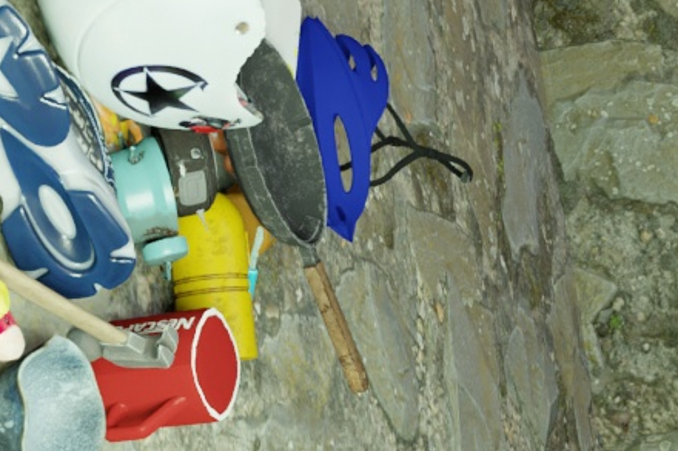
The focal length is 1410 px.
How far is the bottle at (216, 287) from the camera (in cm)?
126.2
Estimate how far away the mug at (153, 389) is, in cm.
110.4
